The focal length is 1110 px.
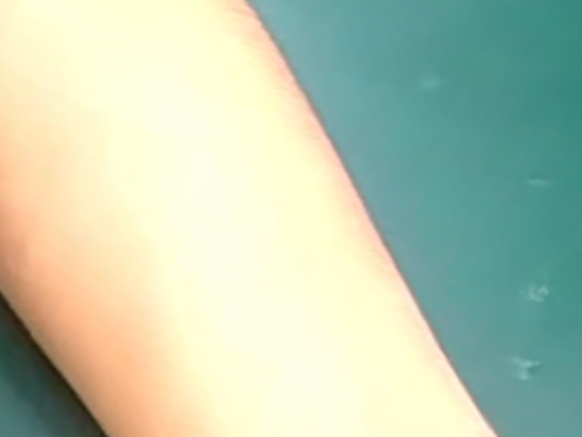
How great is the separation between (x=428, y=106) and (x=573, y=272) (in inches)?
2.87

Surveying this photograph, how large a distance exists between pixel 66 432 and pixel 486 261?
0.105 m

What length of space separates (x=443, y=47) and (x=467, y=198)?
0.063m

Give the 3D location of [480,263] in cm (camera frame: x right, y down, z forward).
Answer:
(4.6, 1.1, 26.8)

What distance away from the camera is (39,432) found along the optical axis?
252mm

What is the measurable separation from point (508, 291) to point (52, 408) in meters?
0.107

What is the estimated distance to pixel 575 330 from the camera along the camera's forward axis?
0.249 m

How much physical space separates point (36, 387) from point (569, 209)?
134 mm

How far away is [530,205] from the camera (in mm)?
275

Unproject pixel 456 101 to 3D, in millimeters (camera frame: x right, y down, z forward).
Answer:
(46, -33, 305)

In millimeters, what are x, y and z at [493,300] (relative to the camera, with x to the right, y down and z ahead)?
(48, 19, 260)

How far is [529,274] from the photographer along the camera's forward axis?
0.261 m

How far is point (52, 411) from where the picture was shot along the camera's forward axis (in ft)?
0.831

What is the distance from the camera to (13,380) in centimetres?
25.7

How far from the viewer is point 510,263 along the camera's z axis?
265 millimetres

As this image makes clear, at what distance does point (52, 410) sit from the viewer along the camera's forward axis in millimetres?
254

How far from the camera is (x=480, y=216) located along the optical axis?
277mm
